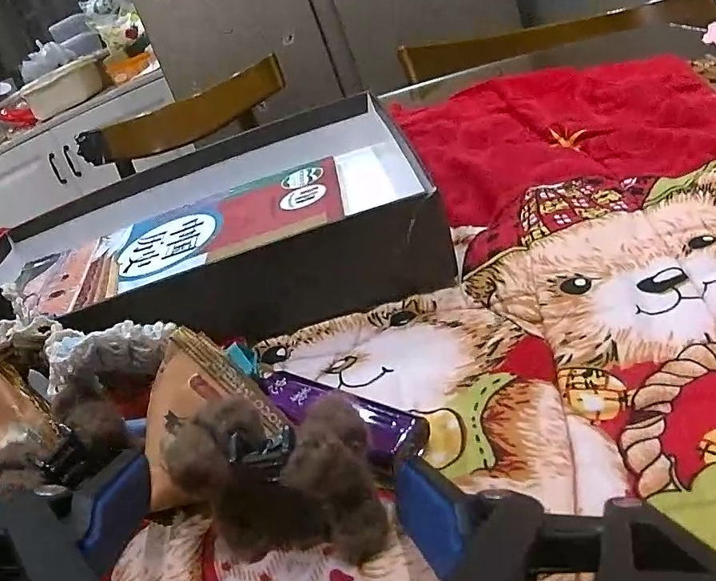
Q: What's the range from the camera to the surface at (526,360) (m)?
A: 0.203 m.
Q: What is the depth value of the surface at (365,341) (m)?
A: 0.242 m.
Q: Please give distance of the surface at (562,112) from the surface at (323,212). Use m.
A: 0.180 m.
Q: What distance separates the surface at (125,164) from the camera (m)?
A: 1.193 m.
